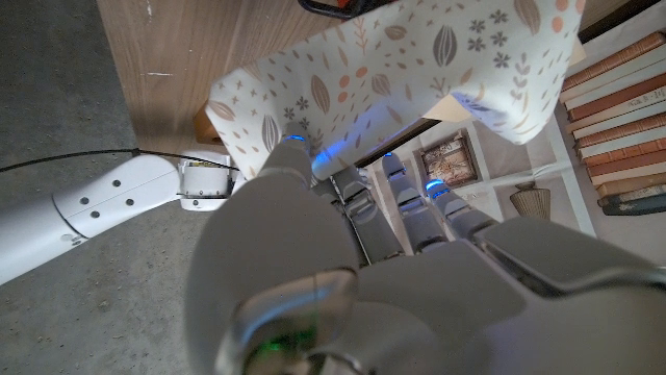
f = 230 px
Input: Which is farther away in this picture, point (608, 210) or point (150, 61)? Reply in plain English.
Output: point (608, 210)
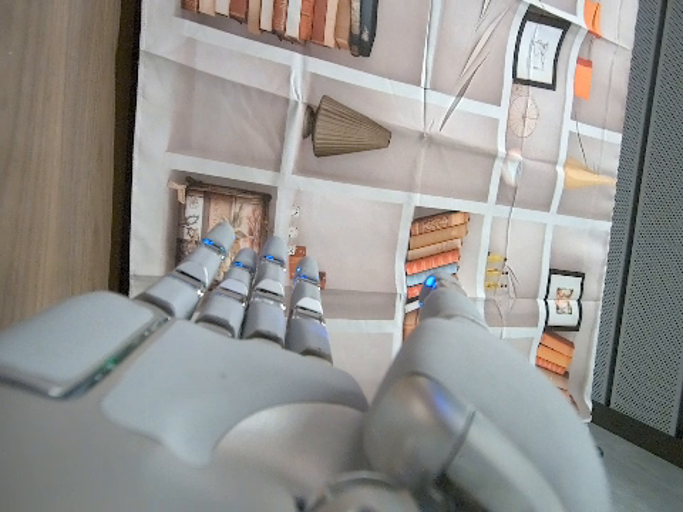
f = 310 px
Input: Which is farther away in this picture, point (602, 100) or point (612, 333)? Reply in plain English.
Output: point (612, 333)
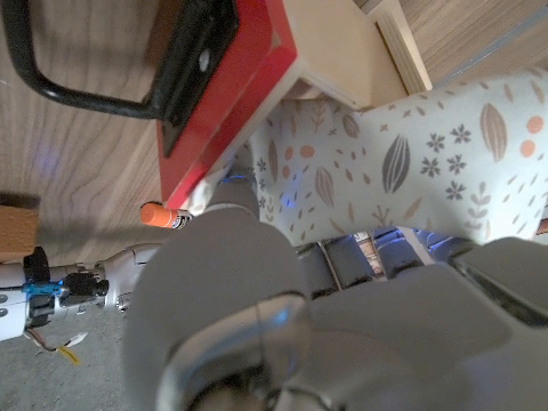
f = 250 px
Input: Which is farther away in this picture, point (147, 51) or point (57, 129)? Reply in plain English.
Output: point (57, 129)
